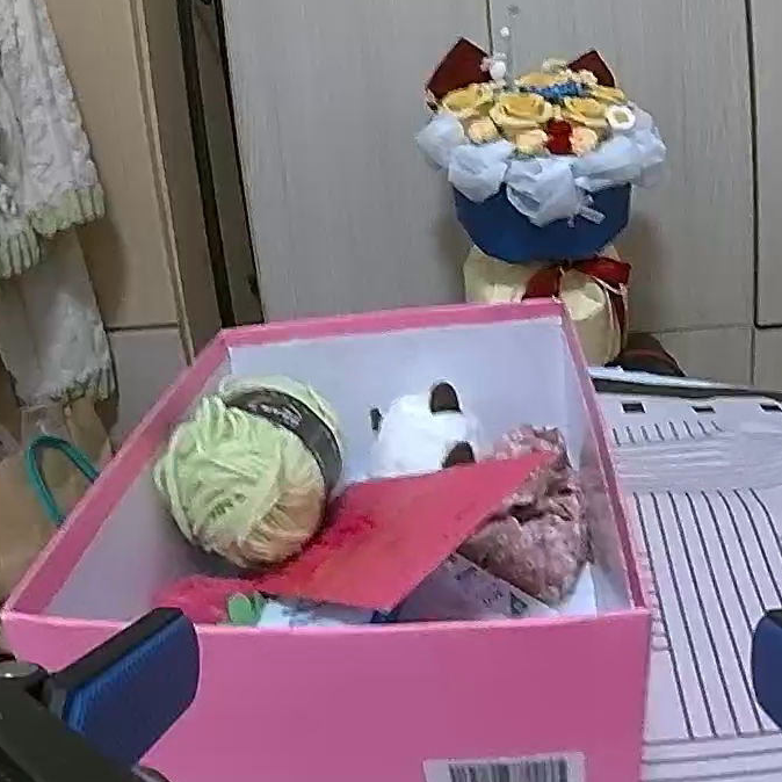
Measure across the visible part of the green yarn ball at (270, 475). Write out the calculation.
Actual size ~ 7.8 cm
Opposite edges: (177, 429), (327, 504)
Size in the image = sqrt((327 - 177)**2 + (504 - 429)**2) = 168 px
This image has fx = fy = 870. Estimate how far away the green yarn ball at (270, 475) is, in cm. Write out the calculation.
Depth = focal length * actual size / size in the image = 870 * 7.8 / 168 = 40.4 cm
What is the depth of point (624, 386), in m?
0.668
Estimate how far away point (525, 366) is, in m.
0.497
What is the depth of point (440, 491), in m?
0.363
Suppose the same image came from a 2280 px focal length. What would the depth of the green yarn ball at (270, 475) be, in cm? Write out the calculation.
Depth = focal length * actual size / size in the image = 2280 * 7.8 / 168 = 105.9 cm
